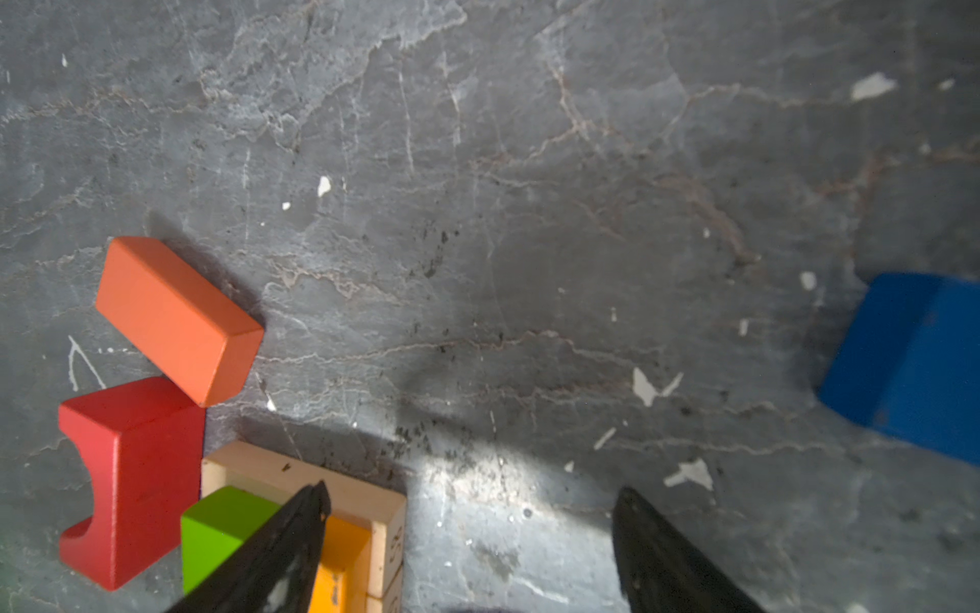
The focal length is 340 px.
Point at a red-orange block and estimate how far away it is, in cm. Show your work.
Pixel: (181, 322)
Edge pixels: (106, 260), (246, 379)
Size in the image = √((246 - 106)² + (379 - 260)²) = 184 px
Actual size ≈ 6.3 cm
Depth = focal length · actual size / size in the image = 340 · 6.3 / 184 = 11.6 cm
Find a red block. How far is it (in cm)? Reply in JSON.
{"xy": [134, 426], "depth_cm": 11.5}
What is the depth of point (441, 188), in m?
0.10
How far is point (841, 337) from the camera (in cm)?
7.8
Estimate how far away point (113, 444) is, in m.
0.11
